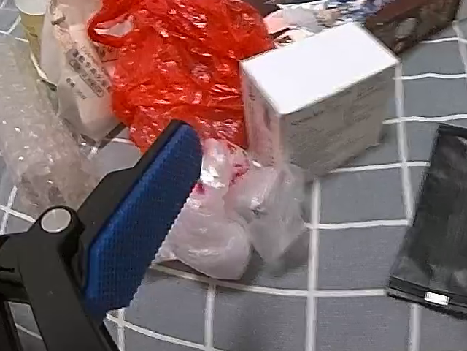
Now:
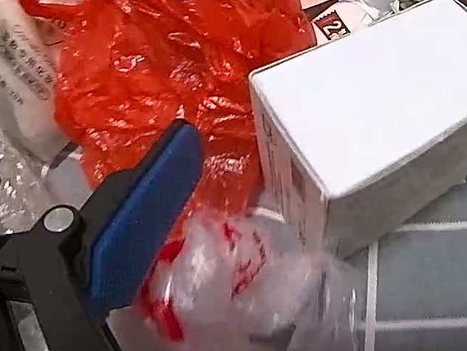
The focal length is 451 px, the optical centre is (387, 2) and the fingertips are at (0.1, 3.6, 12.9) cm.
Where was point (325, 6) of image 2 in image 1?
[282, 32]
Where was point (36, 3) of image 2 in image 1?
[97, 33]
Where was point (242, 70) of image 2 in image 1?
[235, 67]
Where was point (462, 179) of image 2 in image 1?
[376, 141]
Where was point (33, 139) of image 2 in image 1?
[89, 124]
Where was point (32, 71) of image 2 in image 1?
[93, 77]
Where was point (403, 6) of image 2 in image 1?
[327, 29]
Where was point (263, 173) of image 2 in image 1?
[246, 132]
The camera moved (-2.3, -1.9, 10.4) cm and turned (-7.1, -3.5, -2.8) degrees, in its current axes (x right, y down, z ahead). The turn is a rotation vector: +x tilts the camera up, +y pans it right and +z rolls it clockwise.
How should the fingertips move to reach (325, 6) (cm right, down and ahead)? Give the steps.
In image 1: (282, 32)
Lens distortion: small
With the camera's turn undone = (282, 32) rotated by (7.1, 3.5, 2.8) degrees = (311, -28)
Parallax in y = -28 - 6 = -34 px
Pixels from centre = -28 - 2 = -30 px
Depth = (focal length × move down - pixels from centre × move ahead) / parallax = (451 × (-1.9) - (-30) × 10.4) / (-34) = (-856.9 - (-312)) / (-34) = -544.9 / (-34) = 16.0 cm
Right of the camera = (x - centre x) × depth / focal length = (325 - 387) × 16.0 / 451 = -2.2 cm
Down from the camera = (y - centre y) × depth / focal length = (6 - 2) × 16.0 / 451 = 0.1 cm
Offset = (right, down, depth) - fingertips = (-2.2, 0.1, 16.0) - (0.1, 3.6, 12.9) = (-2.3, -3.5, 3.1) cm
Would closing now pinch that exact spot? no
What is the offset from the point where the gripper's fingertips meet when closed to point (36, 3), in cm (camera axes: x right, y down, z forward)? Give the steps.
In image 1: (97, 33)
Lens distortion: too large to triangulate
Depth by eye ≈ 13.7 cm
Right of the camera ≈ -13.7 cm
Down from the camera ≈ 0.1 cm
Offset = (right, down, depth) - fingertips = (-13.7, 0.1, 13.7) - (0.1, 3.6, 12.9) = (-13.8, -3.5, 0.8) cm
Would closing now pinch that exact spot? no
